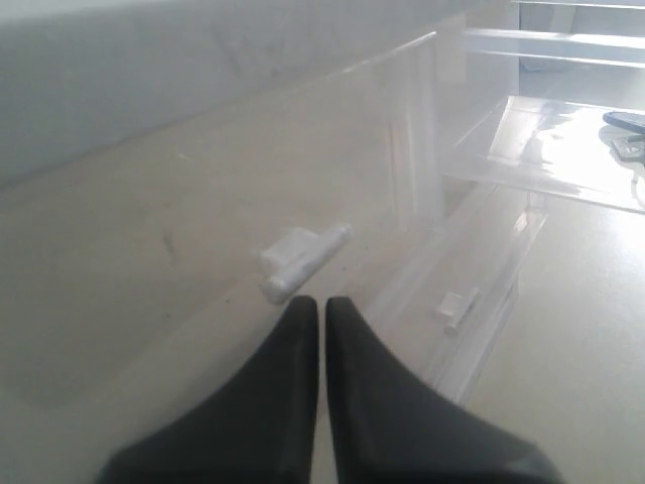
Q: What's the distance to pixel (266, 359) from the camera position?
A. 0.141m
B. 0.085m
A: B
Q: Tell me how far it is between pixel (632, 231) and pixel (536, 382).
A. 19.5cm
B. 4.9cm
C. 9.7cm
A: A
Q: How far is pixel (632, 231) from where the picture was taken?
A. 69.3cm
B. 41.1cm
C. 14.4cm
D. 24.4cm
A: B
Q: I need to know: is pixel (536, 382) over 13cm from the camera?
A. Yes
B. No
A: A
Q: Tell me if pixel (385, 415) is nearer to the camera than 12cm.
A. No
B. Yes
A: B
